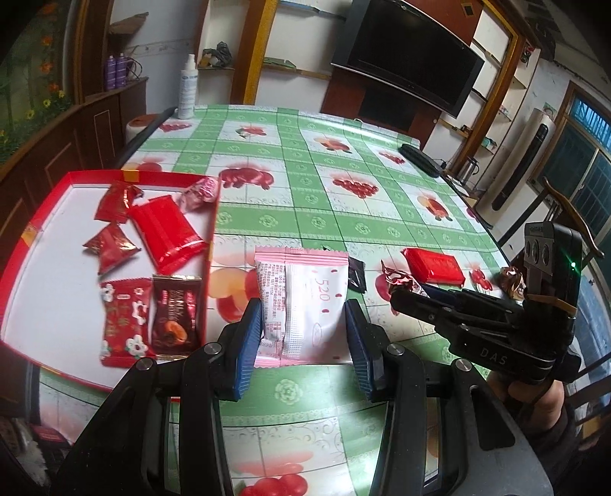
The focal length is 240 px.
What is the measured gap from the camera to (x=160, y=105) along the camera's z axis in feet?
3.946

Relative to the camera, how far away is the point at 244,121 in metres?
0.525

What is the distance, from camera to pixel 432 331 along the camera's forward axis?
24.4 cm

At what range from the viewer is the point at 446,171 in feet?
6.741

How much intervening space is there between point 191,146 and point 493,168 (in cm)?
303.9

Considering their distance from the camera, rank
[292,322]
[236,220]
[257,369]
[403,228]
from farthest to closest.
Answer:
[403,228] > [236,220] > [257,369] > [292,322]

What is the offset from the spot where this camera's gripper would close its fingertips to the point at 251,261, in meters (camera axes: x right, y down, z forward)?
(-0.055, -0.022, 0.120)

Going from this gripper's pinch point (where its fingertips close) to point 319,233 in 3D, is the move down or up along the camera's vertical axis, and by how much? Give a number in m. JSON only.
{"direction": "up", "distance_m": 0.055}

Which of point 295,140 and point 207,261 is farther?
point 295,140

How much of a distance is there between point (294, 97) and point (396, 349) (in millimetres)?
1720

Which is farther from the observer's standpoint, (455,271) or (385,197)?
(385,197)

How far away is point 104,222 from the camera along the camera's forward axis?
0.211 metres

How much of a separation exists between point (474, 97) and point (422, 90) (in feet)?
2.675

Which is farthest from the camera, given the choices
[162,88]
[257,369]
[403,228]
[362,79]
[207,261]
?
[362,79]

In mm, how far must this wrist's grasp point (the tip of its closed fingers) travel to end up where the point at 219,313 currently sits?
107

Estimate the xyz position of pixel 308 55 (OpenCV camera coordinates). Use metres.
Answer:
(0.040, -1.294, 1.179)

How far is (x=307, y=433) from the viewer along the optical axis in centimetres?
14.8

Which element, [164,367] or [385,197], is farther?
[385,197]

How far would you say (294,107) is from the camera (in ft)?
4.753

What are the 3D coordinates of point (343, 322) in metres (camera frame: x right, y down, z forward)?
(0.021, 0.038, 0.117)

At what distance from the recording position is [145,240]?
20.9cm

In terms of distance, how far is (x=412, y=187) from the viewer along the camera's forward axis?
0.499 m

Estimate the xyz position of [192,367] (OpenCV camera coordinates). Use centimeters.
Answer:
(-3.7, 4.0, 6.6)

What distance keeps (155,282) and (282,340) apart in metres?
0.138

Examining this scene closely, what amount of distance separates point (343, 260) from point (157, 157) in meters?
0.388

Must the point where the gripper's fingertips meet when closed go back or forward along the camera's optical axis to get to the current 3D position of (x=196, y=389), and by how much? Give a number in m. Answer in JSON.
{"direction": "back", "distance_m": 0.074}

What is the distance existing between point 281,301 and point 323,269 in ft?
0.093
